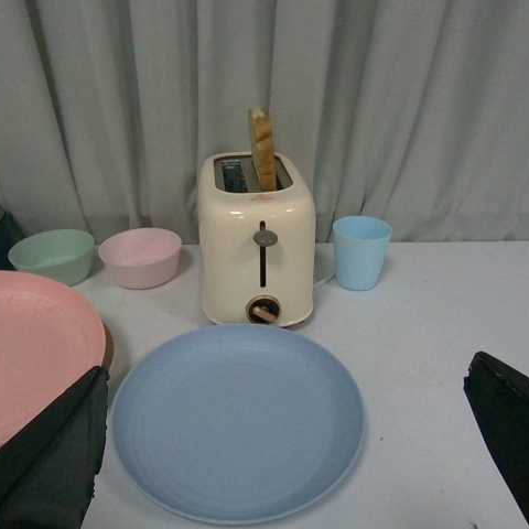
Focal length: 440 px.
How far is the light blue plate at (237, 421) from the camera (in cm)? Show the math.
Actual size ≈ 21.7 cm
Edges: (112, 424), (363, 424)
Size in the image = 363 − 112 = 251 px
Depth = focal length × actual size ÷ size in the image = 440 × 21.7 ÷ 251 = 38.0 cm
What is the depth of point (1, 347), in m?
0.502
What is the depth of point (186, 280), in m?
0.632
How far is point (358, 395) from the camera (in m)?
0.399
